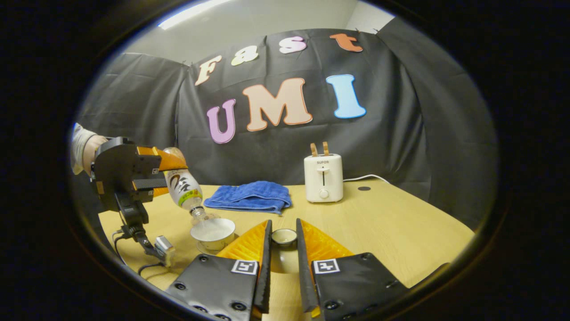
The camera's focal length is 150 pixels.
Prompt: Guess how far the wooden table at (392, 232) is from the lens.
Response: From the viewpoint of this photo, the wooden table at (392, 232) is 20.8 cm away.

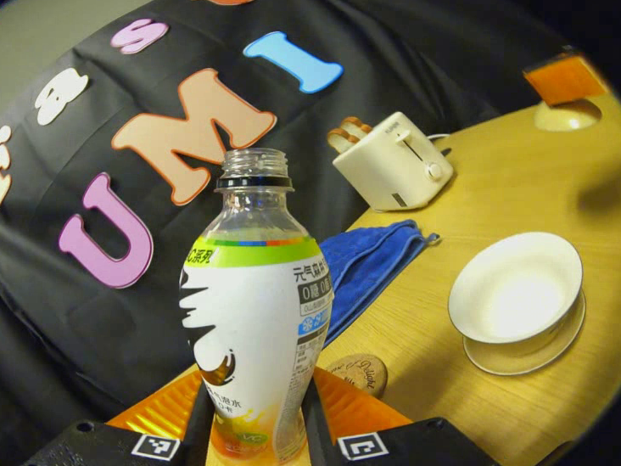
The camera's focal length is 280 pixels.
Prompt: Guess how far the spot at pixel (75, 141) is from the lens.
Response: From the viewpoint of this photo, the spot at pixel (75, 141) is 43.2 cm away.

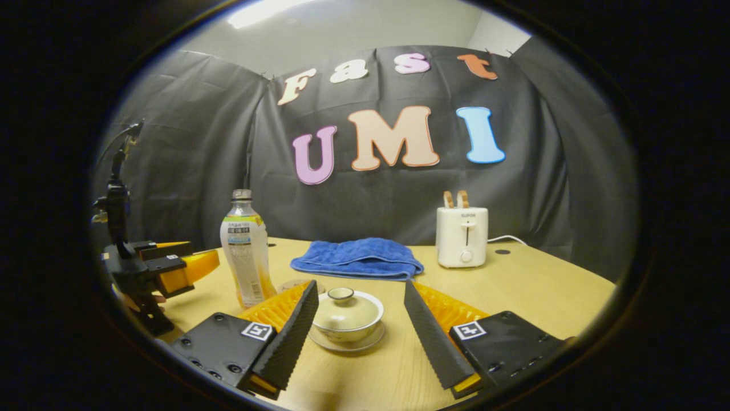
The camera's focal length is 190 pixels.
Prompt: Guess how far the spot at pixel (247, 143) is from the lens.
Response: From the viewpoint of this photo, the spot at pixel (247, 143) is 95.9 cm away.

